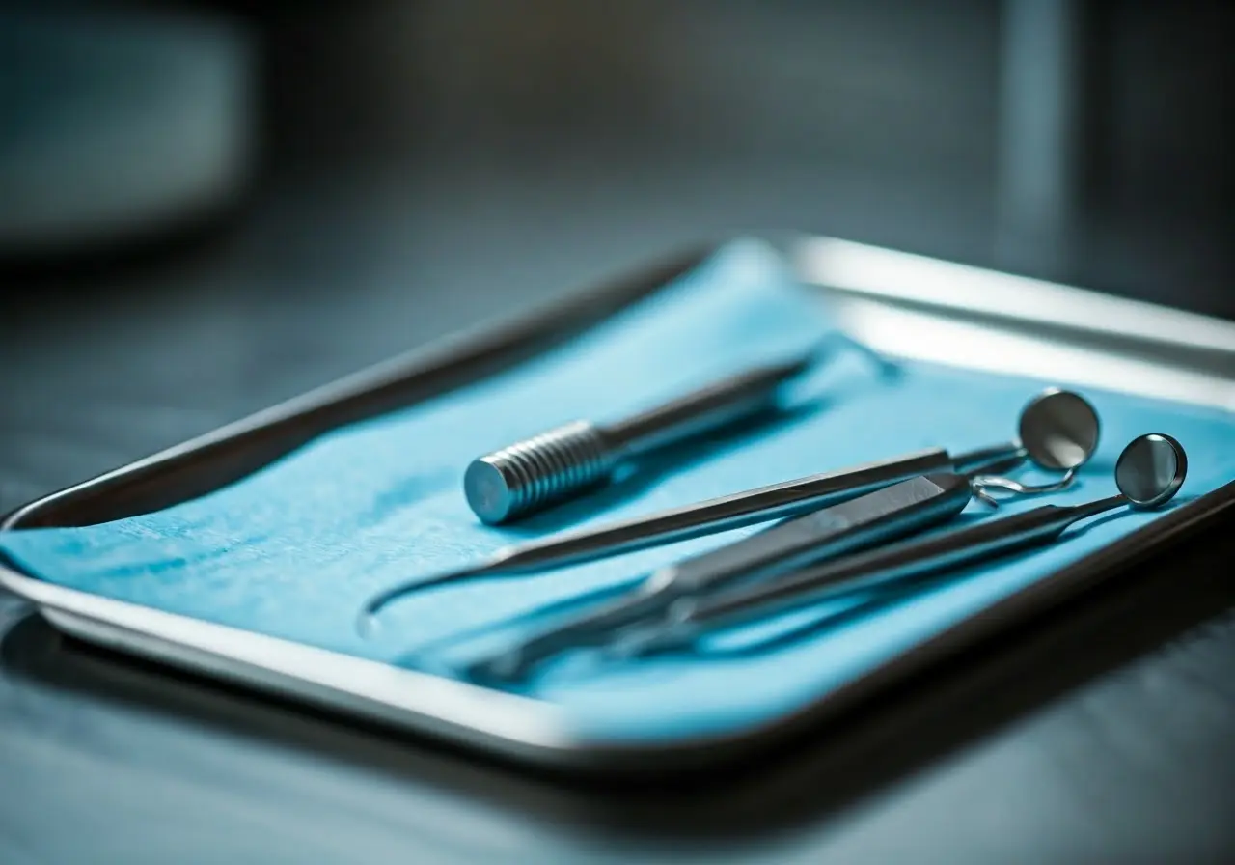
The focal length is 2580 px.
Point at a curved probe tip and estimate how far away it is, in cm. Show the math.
Location: (406, 592)
Opposite edges: (357, 617), (473, 568)
Size in the image = sqrt((473 - 357)^2 + (617 - 568)^2) = 126 px
Real size ≈ 2.7 cm
Depth = focal length * real size / size in the image = 2580 * 2.7 / 126 = 55.3 cm
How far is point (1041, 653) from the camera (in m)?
0.574
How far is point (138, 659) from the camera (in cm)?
57.6
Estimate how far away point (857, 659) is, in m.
0.542
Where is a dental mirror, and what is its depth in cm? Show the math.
Location: (1058, 431)
Opposite edges: (1042, 392), (1075, 467)
Size in the image = sqrt((1075 - 1042)^2 + (467 - 392)^2) = 82 px
Real size ≈ 2.1 cm
Depth = focal length * real size / size in the image = 2580 * 2.1 / 82 = 66.1 cm
